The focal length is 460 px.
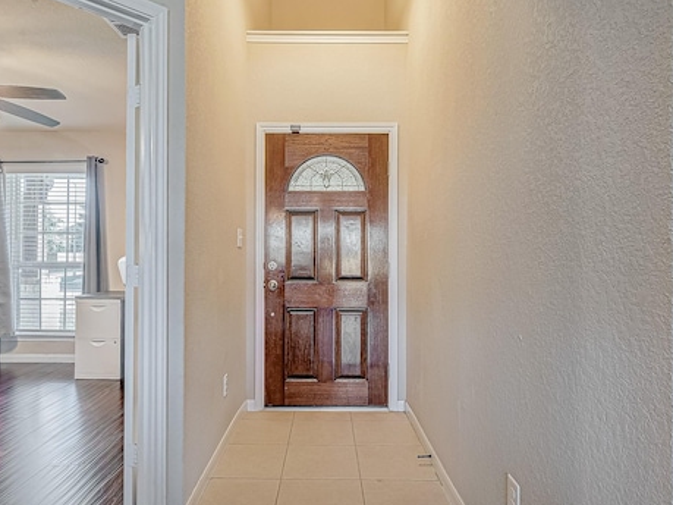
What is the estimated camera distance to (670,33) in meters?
0.76

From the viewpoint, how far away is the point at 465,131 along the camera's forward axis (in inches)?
75.0

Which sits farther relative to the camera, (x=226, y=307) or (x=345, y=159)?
(x=345, y=159)

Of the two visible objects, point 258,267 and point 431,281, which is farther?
point 258,267

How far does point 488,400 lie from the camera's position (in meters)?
1.63

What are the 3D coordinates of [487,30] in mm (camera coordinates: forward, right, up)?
(1642, 537, 792)

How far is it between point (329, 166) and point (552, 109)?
2217 millimetres

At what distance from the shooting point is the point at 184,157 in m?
1.79

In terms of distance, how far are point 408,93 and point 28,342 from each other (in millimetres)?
4612

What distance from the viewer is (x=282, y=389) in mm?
3260

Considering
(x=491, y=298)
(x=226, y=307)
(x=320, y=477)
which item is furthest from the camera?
(x=226, y=307)

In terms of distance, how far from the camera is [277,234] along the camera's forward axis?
10.7 feet

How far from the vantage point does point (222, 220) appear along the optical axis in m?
2.53

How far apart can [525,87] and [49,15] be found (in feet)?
8.57

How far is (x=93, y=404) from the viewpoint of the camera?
343 centimetres

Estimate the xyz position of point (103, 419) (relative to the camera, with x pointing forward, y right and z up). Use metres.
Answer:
(3.12, -1.62, -1.15)

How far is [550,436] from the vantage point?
117 centimetres

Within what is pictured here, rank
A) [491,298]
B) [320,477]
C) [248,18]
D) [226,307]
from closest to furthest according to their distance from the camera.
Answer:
[491,298], [320,477], [226,307], [248,18]

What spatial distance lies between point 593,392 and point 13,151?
5.60 m

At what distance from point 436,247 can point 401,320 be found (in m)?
1.02

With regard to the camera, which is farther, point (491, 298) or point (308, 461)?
point (308, 461)

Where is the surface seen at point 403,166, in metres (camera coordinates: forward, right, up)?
(3.19, 0.47, 0.60)

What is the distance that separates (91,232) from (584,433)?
184 inches
